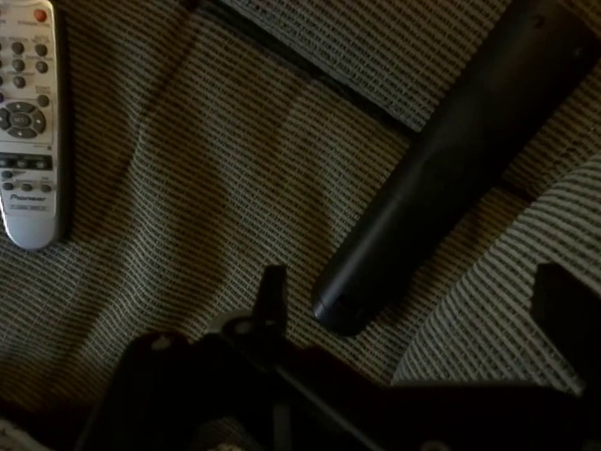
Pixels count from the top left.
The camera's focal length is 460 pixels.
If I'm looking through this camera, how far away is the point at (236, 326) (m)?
Approximately 0.116 metres.

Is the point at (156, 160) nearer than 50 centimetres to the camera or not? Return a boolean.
true

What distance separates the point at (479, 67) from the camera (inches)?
Maybe 10.6 inches.

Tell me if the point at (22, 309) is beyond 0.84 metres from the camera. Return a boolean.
false

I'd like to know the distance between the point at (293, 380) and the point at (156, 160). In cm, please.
Close to 26.7 centimetres.

